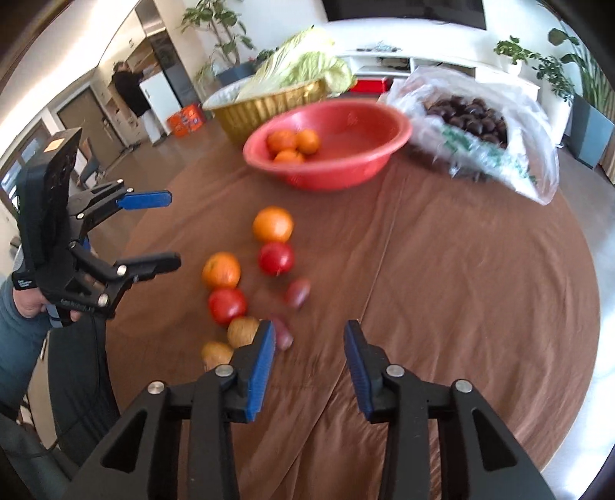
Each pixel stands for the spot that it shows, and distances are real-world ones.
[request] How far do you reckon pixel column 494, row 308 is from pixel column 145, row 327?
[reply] 33.2 centimeters
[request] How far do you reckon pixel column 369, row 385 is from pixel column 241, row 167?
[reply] 34.7 centimeters
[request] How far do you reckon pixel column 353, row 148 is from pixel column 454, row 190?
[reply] 14.7 centimeters
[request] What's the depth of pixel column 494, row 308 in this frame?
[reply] 13.8 centimeters
